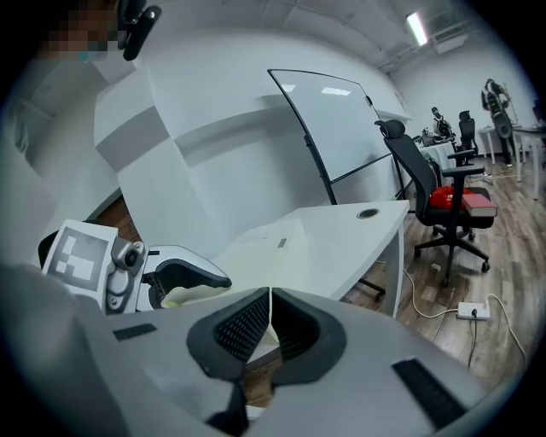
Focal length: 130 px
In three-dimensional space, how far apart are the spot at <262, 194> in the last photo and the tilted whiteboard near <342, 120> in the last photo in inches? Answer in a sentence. Measured point to point, the spot at <262, 194> in the last photo and the tilted whiteboard near <342, 120> in the last photo are 32.8in apart.
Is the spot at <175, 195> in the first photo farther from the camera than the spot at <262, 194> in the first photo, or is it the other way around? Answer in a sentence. Given the spot at <175, 195> in the first photo and the spot at <262, 194> in the first photo, the farther one from the lens is the spot at <262, 194> in the first photo.
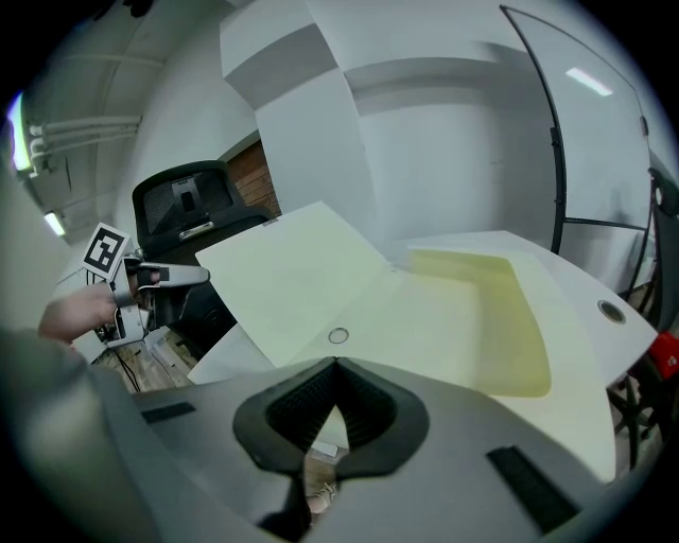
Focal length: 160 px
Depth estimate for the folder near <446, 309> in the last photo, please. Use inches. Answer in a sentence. The folder near <446, 309> in the last photo sits 8.3in from the camera.
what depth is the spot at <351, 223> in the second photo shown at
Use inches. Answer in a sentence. As far as I can tell, the spot at <351, 223> in the second photo shown is 24.1in from the camera.
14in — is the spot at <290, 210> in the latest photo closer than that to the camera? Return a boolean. False
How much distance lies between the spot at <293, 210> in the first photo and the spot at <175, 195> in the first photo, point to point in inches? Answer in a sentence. The spot at <175, 195> in the first photo lies at a distance from the spot at <293, 210> in the first photo of about 31.1in.
